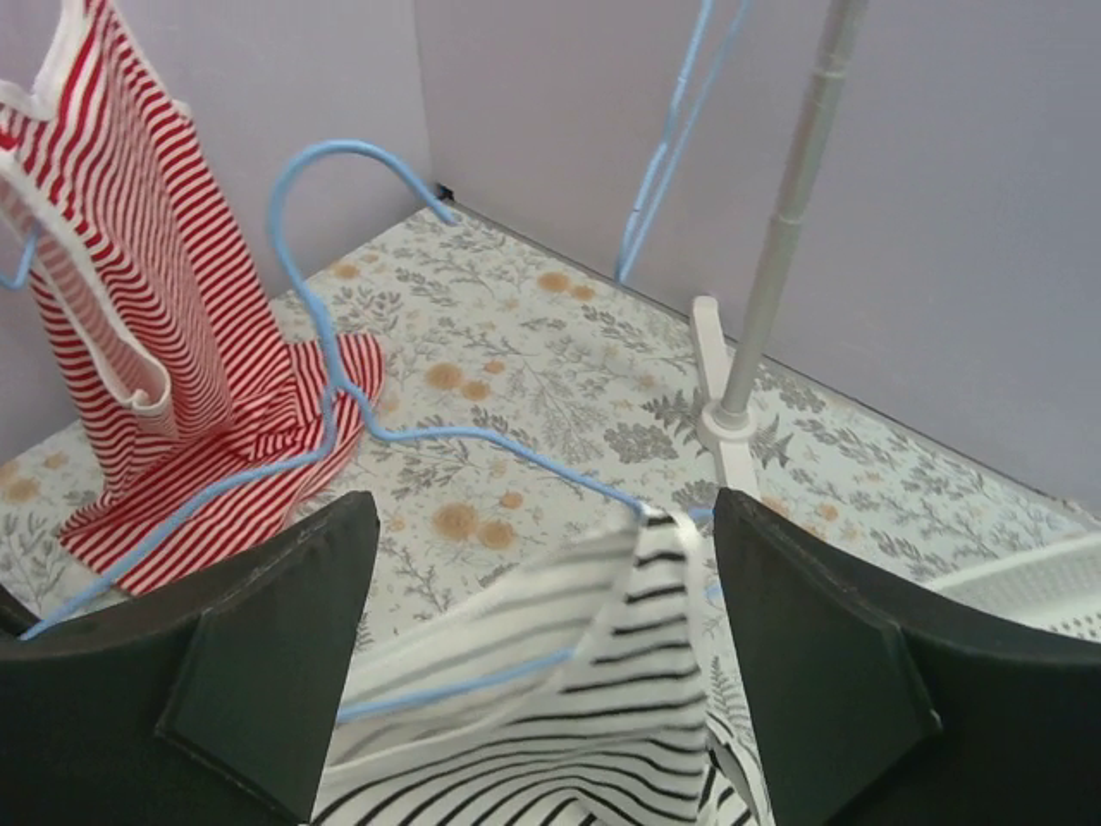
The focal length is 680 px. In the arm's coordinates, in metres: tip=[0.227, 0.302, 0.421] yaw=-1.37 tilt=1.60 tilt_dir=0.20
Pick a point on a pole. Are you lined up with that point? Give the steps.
Pole: pixel (762, 296)
Going straight down, the gripper lands: below the image
Error right in the image ≈ 0.176 m
Error up in the image ≈ 0.352 m
Image right, in the arm's axes = (cos(yaw), sin(yaw)) = (cos(-1.37), sin(-1.37)) = (0.199, -0.980)
Image up, in the arm's axes = (-sin(yaw), cos(yaw)) = (0.980, 0.199)
Move = error right × image right + error up × image up = 0.176 × (0.199, -0.980) + 0.352 × (0.980, 0.199) = (0.380, -0.102) m
New position = tip + move = (0.227, 0.302) + (0.380, -0.102) = (0.607, 0.200) m
Distance to move = √(0.380² + (-0.102)²) = 0.393 m
Lined up (within 0.02 m)? 0.393 ≥ 0.02, so no
